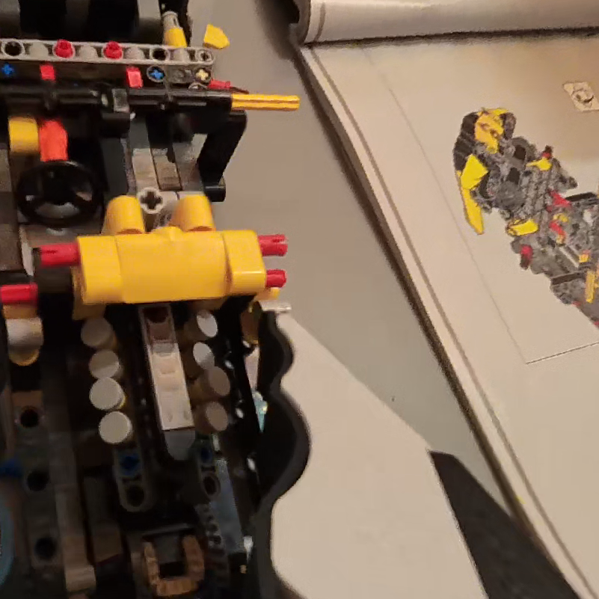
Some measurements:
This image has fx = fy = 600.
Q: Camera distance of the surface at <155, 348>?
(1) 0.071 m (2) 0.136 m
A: 2
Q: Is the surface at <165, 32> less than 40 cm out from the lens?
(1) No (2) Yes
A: 2
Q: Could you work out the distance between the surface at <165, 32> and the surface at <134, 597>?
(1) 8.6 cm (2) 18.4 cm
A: 2
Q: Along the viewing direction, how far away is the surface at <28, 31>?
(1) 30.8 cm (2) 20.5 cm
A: 2
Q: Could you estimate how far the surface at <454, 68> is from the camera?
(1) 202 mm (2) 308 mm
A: 2
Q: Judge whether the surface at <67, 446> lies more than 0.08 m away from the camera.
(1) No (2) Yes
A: 2
